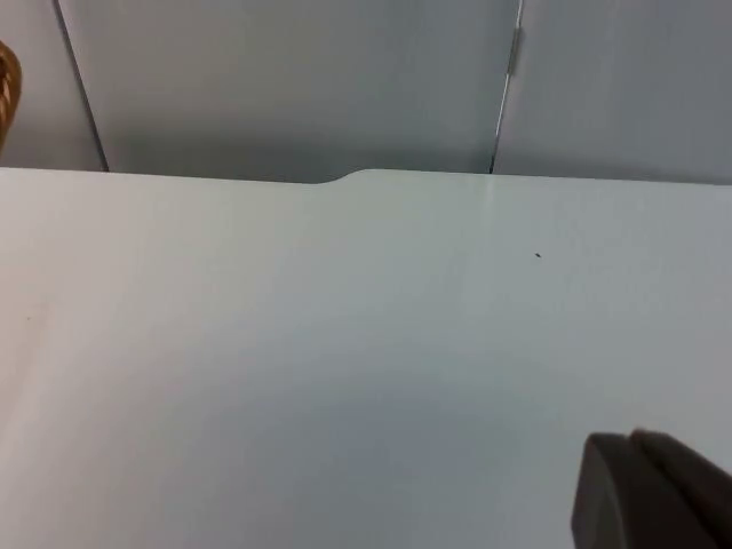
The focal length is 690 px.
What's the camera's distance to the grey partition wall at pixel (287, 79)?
about 66.7 centimeters
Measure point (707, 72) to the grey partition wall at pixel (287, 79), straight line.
about 37.8 centimeters
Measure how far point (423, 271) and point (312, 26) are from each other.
about 24.6 centimeters
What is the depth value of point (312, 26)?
about 62.9 centimeters
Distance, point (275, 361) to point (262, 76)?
about 30.3 centimeters
